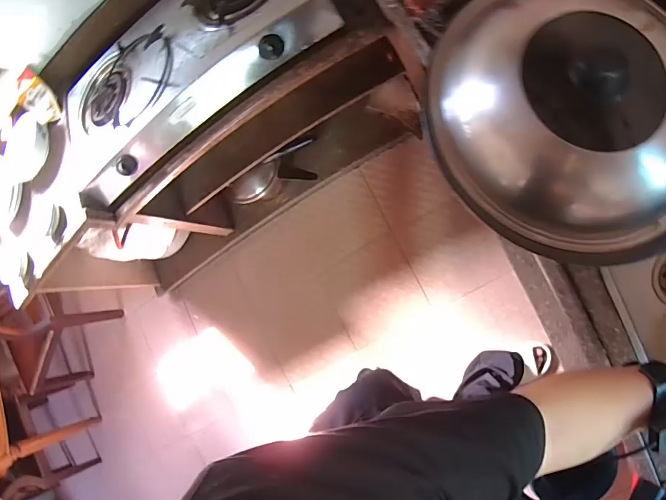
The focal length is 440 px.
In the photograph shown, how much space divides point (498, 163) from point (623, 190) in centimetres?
17.3

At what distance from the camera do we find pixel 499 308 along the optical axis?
1.328 m

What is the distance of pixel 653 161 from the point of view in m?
0.463

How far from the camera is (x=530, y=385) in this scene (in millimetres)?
332

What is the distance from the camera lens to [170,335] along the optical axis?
1773mm

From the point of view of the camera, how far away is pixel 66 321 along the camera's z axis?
2.142 metres

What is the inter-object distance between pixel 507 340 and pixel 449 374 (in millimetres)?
217

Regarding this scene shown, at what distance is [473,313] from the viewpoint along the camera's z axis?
1.352 m

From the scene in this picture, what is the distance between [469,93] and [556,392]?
1.244 ft

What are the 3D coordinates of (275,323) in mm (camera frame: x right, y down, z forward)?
(-213, 260, 1585)

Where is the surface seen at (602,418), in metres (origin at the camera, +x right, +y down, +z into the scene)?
(0.232, 0.148, 0.312)

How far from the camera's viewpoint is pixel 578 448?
30.6 cm

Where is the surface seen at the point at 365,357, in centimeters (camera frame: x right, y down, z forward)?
(10.6, 36.7, 148.0)

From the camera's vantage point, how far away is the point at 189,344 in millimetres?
1743

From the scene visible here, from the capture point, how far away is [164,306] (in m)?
1.746
